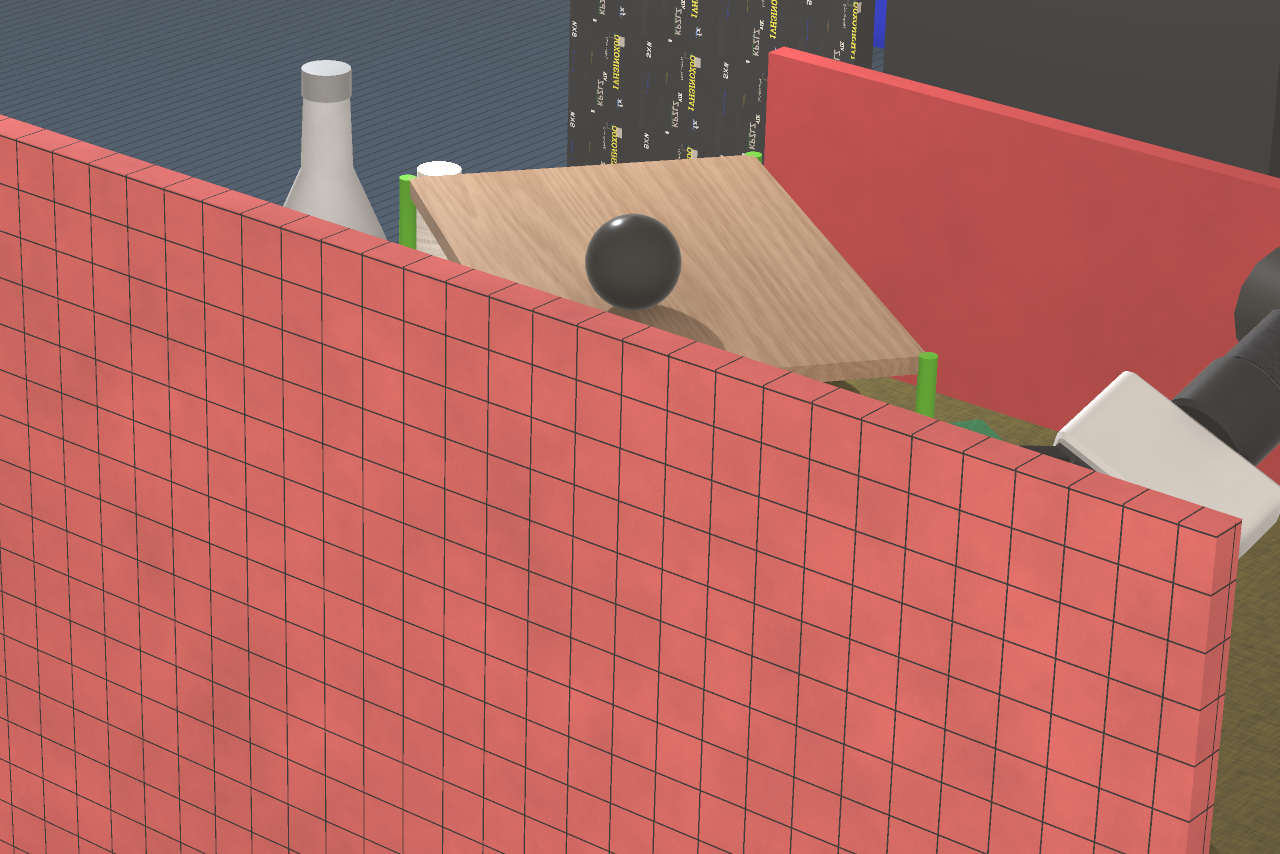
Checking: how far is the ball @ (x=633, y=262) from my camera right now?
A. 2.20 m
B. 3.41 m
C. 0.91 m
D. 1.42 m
A.

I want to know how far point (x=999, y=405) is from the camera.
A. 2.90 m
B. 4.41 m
A.

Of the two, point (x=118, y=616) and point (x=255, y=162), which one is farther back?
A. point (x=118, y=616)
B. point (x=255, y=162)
B.

